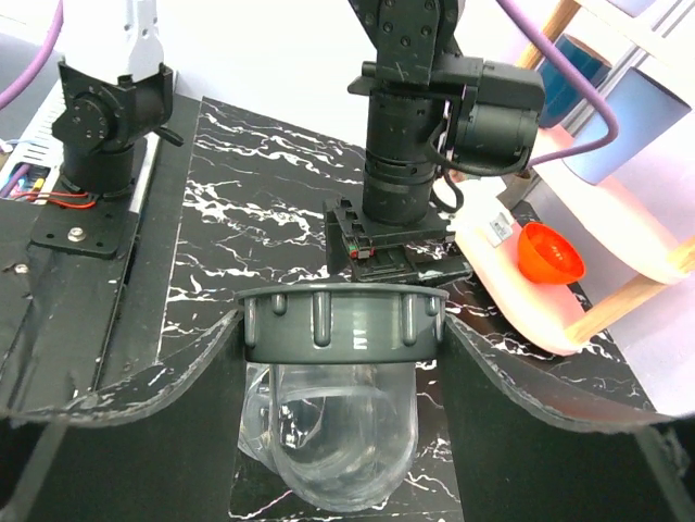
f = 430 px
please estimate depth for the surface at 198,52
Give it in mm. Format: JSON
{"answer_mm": 654}

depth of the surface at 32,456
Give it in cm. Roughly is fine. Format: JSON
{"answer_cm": 5}

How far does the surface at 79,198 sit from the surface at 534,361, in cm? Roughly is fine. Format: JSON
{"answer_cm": 59}

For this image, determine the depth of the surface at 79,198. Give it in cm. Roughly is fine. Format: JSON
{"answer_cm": 43}

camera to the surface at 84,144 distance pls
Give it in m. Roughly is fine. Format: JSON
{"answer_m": 0.37}

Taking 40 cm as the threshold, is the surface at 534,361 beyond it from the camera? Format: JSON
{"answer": true}

